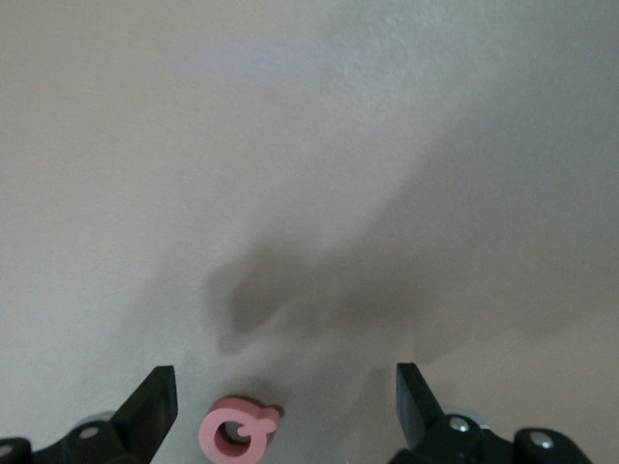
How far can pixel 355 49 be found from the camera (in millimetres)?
154

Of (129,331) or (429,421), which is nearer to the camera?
(429,421)

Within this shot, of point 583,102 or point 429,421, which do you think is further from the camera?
point 583,102

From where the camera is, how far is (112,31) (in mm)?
162

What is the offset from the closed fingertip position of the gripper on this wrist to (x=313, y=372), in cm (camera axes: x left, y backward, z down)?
(-1.2, -1.5, 0.7)

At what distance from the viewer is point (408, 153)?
15.9 cm

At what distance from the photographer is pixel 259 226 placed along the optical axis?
0.170m

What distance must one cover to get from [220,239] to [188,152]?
4.2 cm

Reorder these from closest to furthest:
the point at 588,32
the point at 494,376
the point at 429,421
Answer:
the point at 429,421
the point at 588,32
the point at 494,376

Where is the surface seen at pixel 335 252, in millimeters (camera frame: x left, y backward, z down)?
(-11, -169, 9)

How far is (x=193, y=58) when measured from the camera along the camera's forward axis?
161 millimetres

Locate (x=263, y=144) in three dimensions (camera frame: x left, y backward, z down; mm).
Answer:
(21, -164, -39)

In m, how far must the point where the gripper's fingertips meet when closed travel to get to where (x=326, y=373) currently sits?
0.024

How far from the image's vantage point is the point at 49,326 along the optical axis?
0.621 ft

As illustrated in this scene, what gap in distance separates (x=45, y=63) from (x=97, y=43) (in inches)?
1.04

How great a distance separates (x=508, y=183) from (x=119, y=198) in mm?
174

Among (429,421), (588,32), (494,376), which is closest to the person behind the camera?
(429,421)

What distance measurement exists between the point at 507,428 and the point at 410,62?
0.171 meters

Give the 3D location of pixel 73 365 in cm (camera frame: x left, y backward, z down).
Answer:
(12.3, -19.2, 6.9)

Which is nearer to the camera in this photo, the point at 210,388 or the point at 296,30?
the point at 296,30

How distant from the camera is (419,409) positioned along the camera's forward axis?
11.5 cm

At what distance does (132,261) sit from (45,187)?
2.14 inches

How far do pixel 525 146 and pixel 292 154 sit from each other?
0.319 ft

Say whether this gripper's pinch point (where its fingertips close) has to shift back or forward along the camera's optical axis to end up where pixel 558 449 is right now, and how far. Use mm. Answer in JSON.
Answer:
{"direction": "back", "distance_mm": 72}

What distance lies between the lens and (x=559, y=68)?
14.8 centimetres

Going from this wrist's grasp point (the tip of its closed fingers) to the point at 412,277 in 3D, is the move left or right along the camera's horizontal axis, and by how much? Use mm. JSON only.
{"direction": "right", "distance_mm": 56}

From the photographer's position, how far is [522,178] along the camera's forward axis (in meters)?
0.156
